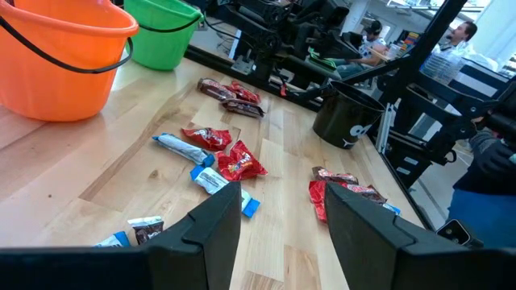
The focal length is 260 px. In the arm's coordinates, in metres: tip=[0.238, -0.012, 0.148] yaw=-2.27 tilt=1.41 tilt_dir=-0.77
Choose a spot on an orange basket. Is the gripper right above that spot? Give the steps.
Orange basket: at (63, 35)
Where the gripper would land: below the picture
Error right in the picture: about -0.196 m
Error up in the picture: about 0.176 m
Picture right, in the arm's axes = (cos(yaw), sin(yaw)) = (cos(-2.27), sin(-2.27)) = (-0.644, -0.765)
Picture up, in the arm's axes = (-sin(yaw), cos(yaw)) = (0.765, -0.644)
Move = error right * picture right + error up * picture up = -0.196 * (-0.644, -0.765) + 0.176 * (0.765, -0.644) = (0.261, 0.037) m
Goal = tip + move = (0.238, -0.012) + (0.261, 0.037) = (0.499, 0.025) m
Distance to move = sqrt(0.261^2 + 0.037^2) = 0.264 m
Lined up (within 0.02 m)? 0.264 >= 0.02, so no
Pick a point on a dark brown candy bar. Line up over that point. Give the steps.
Dark brown candy bar: at (243, 107)
Where the gripper would land: below the picture
Error right in the picture: about 0.005 m
Error up in the picture: about 0.429 m
Picture right, in the arm's axes = (cos(yaw), sin(yaw)) = (cos(-2.27), sin(-2.27)) = (-0.644, -0.765)
Picture up, in the arm's axes = (-sin(yaw), cos(yaw)) = (0.765, -0.644)
Move = error right * picture right + error up * picture up = 0.005 * (-0.644, -0.765) + 0.429 * (0.765, -0.644) = (0.325, -0.280) m
Goal = tip + move = (0.238, -0.012) + (0.325, -0.280) = (0.563, -0.292) m
Distance to move = sqrt(0.325^2 + (-0.280)^2) = 0.429 m
Lined up before moving (within 0.02 m)? 0.429 >= 0.02, so no
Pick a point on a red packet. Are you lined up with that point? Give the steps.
Red packet: at (214, 139)
Where the gripper would land: below the picture
Error right in the picture: about -0.030 m
Error up in the picture: about 0.269 m
Picture right, in the arm's axes = (cos(yaw), sin(yaw)) = (cos(-2.27), sin(-2.27)) = (-0.644, -0.765)
Picture up, in the arm's axes = (-sin(yaw), cos(yaw)) = (0.765, -0.644)
Move = error right * picture right + error up * picture up = -0.030 * (-0.644, -0.765) + 0.269 * (0.765, -0.644) = (0.225, -0.150) m
Goal = tip + move = (0.238, -0.012) + (0.225, -0.150) = (0.463, -0.162) m
Distance to move = sqrt(0.225^2 + (-0.150)^2) = 0.270 m
Lined up (within 0.02 m)? 0.270 >= 0.02, so no
